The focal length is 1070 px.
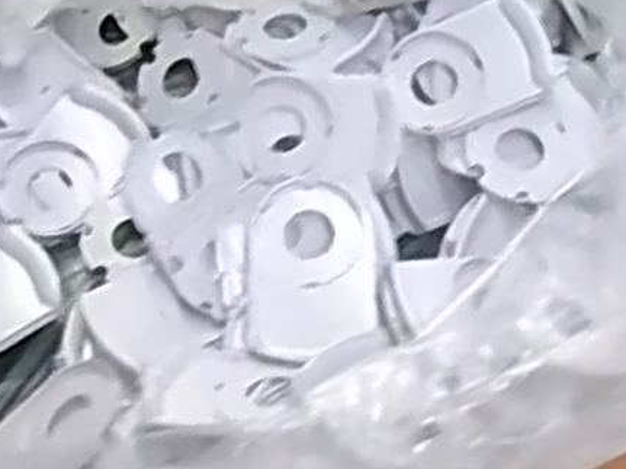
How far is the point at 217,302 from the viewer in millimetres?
516

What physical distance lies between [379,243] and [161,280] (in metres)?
0.110

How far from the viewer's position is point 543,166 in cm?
53.2

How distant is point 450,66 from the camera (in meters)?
0.548

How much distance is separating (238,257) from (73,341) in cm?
8.7

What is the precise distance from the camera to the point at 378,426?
0.418m

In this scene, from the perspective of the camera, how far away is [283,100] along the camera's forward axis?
0.538 metres

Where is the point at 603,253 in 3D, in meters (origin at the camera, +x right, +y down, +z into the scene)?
(0.133, 0.008, 0.491)

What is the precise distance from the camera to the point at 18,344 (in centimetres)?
51.3

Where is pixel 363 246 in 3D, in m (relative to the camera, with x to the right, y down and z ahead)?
(0.024, 0.005, 0.500)

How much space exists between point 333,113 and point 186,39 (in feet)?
0.344

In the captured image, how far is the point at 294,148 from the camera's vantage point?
1.769 ft

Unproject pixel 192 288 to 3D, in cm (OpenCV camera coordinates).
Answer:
(-5.7, 2.5, 51.5)

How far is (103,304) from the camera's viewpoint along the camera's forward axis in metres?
0.521

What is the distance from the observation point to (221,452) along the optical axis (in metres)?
0.428

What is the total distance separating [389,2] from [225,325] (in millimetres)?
194
